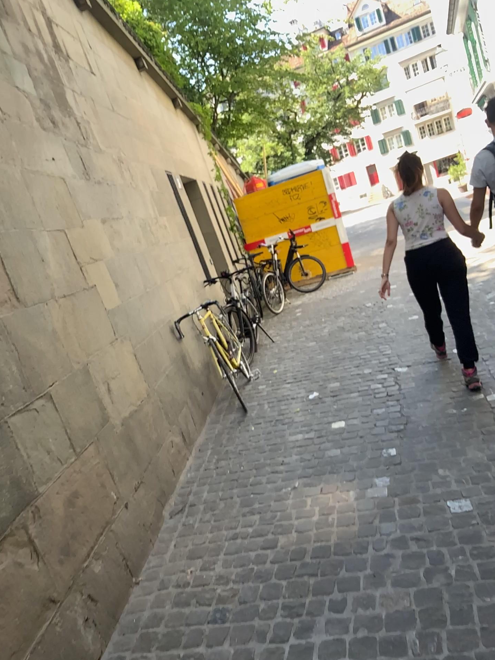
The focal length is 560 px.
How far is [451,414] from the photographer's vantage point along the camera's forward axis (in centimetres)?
350

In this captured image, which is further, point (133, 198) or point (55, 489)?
point (133, 198)

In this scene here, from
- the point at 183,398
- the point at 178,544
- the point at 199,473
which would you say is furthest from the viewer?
the point at 183,398

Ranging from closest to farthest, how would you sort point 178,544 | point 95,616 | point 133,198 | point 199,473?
point 95,616 < point 178,544 < point 199,473 < point 133,198

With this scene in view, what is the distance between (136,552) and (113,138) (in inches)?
138

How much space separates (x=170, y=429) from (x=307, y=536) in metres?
1.45

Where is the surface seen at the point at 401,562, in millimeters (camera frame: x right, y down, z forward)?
(617, 929, 2232)

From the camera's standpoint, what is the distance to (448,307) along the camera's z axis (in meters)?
3.85

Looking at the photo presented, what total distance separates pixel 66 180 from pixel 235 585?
96.9 inches

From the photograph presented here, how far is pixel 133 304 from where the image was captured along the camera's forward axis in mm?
3816

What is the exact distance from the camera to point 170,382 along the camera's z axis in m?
4.07

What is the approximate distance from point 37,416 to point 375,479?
1722 mm

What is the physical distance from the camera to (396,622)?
1.94 metres

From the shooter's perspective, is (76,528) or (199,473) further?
(199,473)

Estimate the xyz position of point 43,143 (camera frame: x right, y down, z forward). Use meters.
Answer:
(-1.17, -1.06, 3.19)

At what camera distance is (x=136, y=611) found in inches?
93.4

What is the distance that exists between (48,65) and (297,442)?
3.07 m

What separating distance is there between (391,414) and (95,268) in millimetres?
2142

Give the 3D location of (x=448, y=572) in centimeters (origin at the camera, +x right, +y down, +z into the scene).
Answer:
(76, 92, 211)

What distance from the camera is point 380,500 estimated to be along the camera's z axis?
2.73 m

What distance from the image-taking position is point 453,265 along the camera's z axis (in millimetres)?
3784

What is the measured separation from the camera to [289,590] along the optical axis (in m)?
2.24

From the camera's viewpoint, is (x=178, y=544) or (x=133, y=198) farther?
(x=133, y=198)
